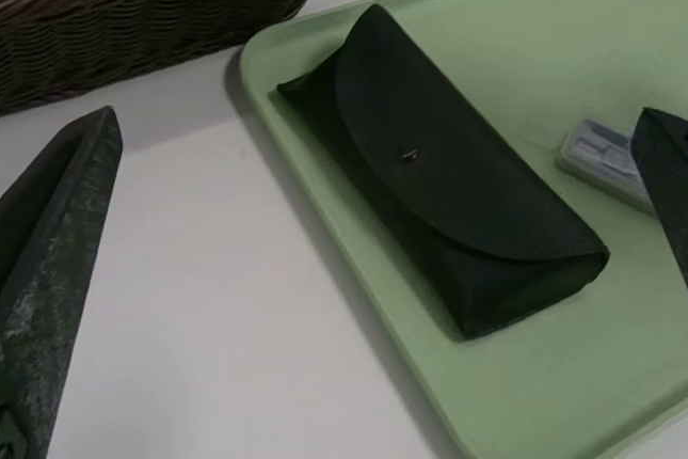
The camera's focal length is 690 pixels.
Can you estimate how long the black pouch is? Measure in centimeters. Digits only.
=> 15.6
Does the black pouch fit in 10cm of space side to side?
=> yes
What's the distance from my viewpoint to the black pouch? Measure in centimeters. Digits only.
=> 28.7
